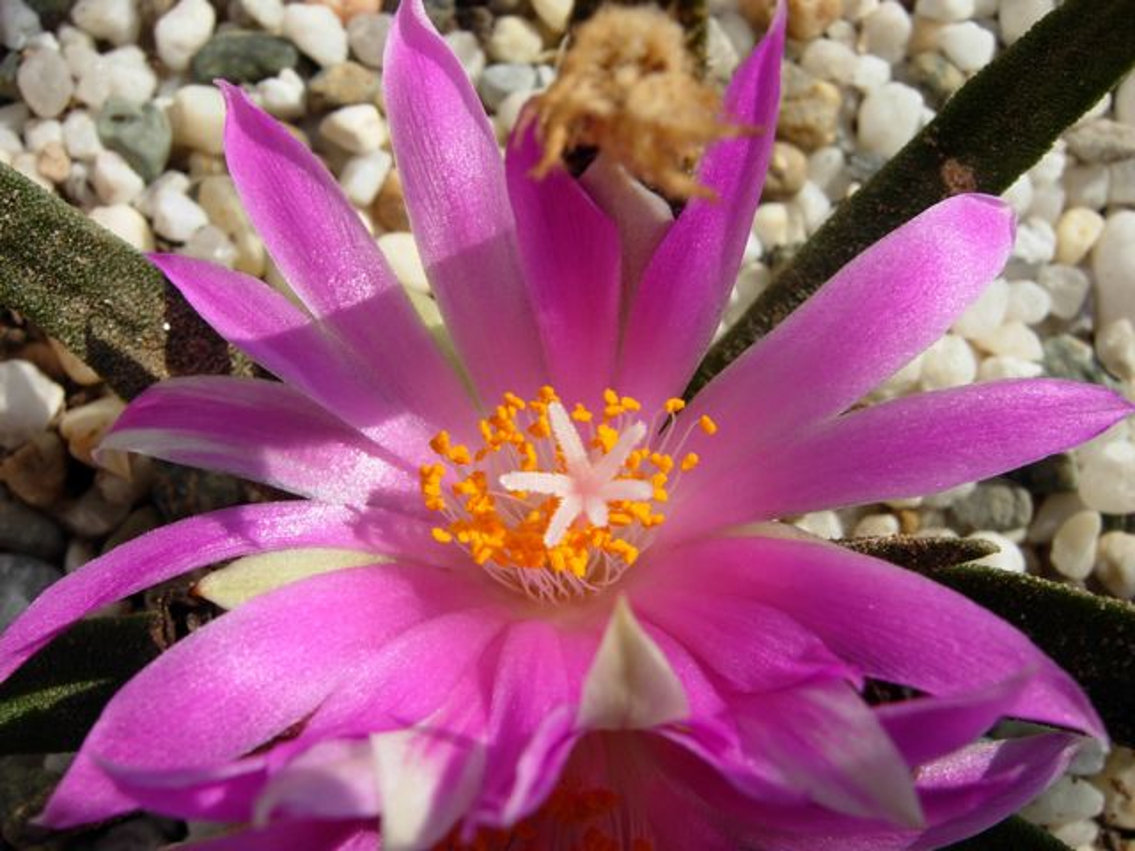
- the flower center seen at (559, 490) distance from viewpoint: 4 inches
